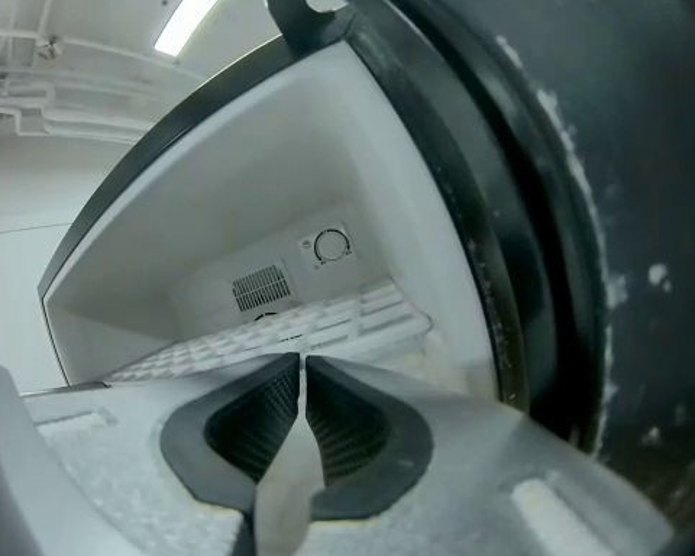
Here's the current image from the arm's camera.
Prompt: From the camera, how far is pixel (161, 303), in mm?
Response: That's 288 mm.

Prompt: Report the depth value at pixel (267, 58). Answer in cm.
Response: About 5.7 cm.

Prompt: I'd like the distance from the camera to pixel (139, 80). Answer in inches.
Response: Pixel (139, 80) sits about 39.2 in away.

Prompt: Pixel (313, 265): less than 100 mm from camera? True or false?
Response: false

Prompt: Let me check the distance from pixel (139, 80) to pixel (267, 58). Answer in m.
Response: Around 2.771 m.

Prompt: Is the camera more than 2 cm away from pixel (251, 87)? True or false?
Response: true

